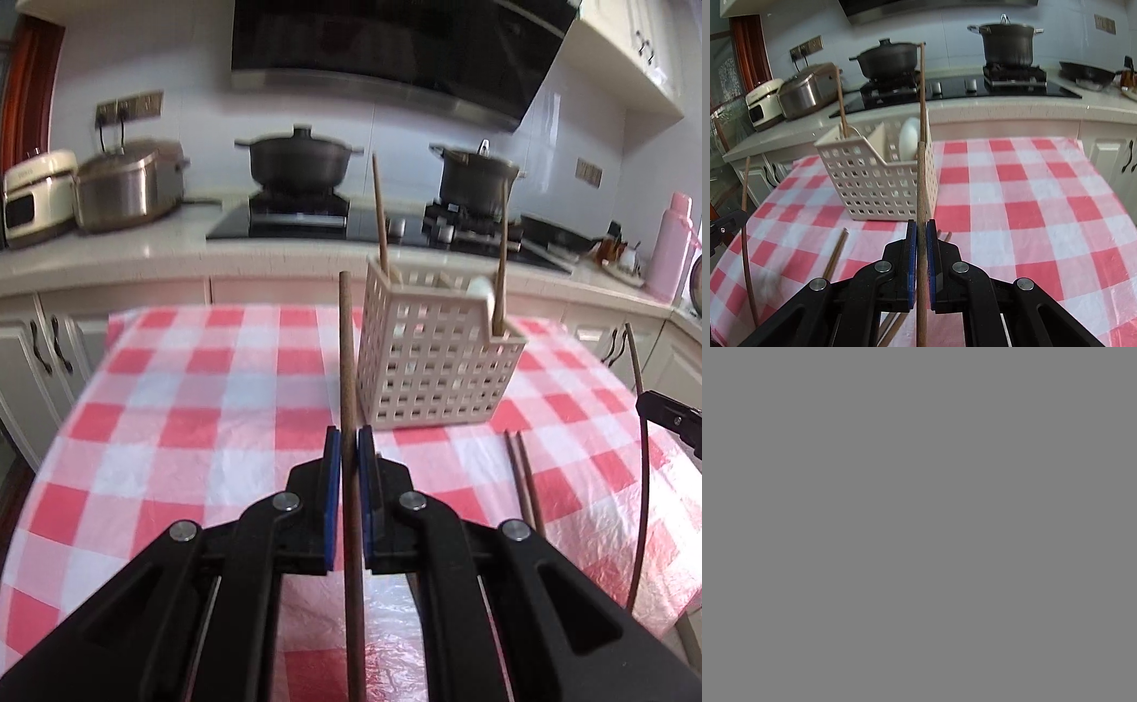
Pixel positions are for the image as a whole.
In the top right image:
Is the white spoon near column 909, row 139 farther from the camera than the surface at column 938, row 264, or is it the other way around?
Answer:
white spoon near column 909, row 139
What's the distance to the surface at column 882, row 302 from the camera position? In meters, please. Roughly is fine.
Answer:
0.06
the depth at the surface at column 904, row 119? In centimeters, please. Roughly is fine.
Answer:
30
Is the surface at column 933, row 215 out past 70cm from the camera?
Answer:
nope
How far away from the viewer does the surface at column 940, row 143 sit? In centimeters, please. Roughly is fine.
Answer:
53
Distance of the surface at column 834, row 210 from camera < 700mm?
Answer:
yep
